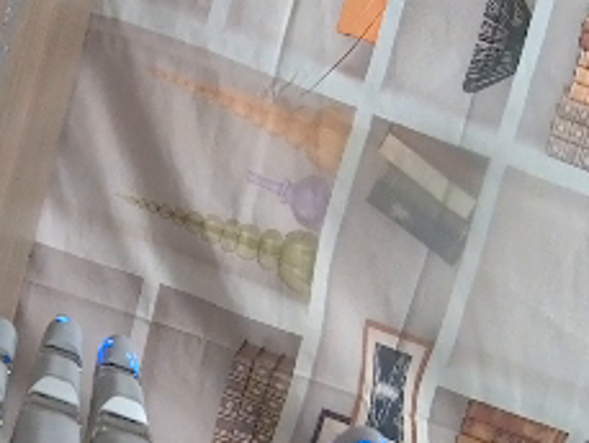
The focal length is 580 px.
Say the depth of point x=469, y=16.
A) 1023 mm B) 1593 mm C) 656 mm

C

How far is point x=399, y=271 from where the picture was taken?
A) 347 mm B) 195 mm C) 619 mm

C

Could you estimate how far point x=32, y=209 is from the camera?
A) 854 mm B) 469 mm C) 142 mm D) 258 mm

B

